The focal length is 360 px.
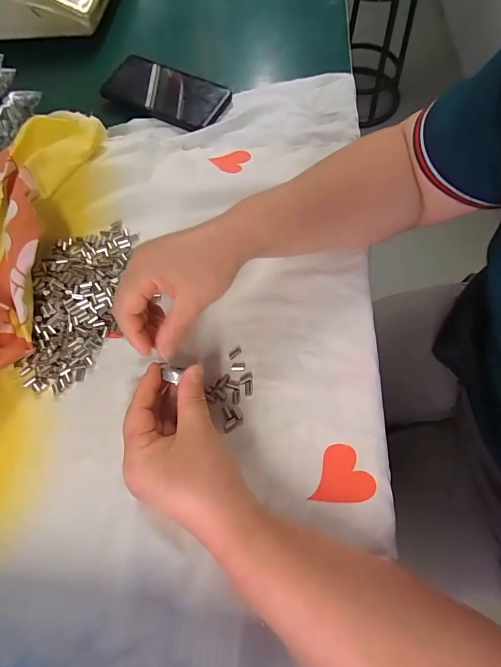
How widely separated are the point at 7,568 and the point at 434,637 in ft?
0.929

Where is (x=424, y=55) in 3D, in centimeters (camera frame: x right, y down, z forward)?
(69.7, -111.5, 143.2)

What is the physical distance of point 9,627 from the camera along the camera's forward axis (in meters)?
0.246

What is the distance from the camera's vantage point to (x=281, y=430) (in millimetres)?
288

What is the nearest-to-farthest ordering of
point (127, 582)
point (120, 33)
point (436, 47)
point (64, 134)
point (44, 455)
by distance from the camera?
point (127, 582) → point (44, 455) → point (64, 134) → point (120, 33) → point (436, 47)

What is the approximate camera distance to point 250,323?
0.332 meters

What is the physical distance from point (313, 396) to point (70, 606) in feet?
0.750

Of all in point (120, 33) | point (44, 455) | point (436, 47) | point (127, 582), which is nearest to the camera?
point (127, 582)

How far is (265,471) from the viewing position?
0.275 meters

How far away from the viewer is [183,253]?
0.252m

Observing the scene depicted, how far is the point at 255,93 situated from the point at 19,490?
1.637ft

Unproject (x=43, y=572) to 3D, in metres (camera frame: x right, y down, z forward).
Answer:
(-0.149, 0.172, 0.257)

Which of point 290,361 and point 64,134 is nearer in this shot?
point 290,361

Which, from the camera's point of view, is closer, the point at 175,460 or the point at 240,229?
the point at 175,460

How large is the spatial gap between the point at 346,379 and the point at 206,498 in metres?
0.152

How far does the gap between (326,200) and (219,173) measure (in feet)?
0.542

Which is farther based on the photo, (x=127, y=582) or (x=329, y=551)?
(x=127, y=582)

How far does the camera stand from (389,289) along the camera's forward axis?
2.766 feet

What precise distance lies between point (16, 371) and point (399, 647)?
346mm

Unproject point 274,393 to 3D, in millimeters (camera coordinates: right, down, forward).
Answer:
(21, 51, 303)

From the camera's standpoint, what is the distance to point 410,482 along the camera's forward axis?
40.8 cm

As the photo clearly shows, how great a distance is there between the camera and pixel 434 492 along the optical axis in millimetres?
394

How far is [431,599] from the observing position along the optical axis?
216 mm
